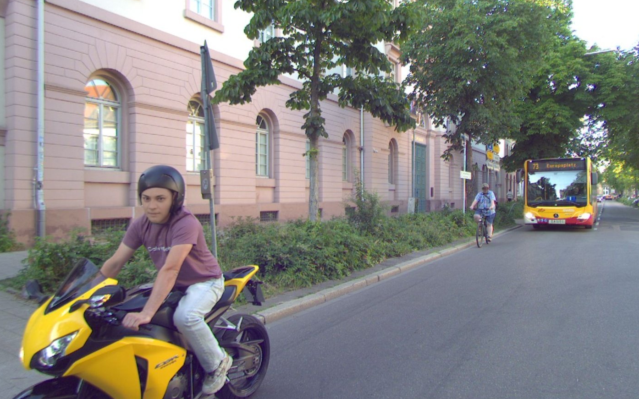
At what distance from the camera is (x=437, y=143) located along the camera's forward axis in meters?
31.8

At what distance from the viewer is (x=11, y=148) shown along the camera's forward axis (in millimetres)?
9644

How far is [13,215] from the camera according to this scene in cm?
946

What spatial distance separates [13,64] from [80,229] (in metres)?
3.64

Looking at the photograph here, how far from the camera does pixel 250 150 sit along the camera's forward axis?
51.6ft

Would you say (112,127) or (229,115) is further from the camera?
(229,115)

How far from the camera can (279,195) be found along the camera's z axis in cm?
1716

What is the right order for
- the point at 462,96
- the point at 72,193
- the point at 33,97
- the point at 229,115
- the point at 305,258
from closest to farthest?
1. the point at 305,258
2. the point at 33,97
3. the point at 72,193
4. the point at 229,115
5. the point at 462,96

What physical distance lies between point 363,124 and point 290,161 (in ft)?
20.8

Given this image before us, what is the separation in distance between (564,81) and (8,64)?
29.2m

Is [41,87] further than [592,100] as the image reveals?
No

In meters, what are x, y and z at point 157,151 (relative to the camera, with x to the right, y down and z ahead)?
(-4.41, -1.26, 12.53)

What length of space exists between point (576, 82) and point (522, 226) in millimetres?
16023

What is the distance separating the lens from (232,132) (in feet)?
49.2

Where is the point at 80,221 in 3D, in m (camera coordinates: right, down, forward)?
(-5.52, 0.48, 10.65)

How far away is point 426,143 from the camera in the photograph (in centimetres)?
3094

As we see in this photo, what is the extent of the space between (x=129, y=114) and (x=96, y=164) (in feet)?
5.11

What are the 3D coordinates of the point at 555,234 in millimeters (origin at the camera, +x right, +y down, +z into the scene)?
(8555, 1210, 16339)

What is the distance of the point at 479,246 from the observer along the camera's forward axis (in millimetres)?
13086

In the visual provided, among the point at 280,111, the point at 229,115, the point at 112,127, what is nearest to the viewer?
the point at 112,127

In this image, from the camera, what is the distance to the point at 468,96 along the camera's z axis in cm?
1833

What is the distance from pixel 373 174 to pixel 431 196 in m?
9.95

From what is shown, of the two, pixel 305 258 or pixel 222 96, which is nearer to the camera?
pixel 305 258
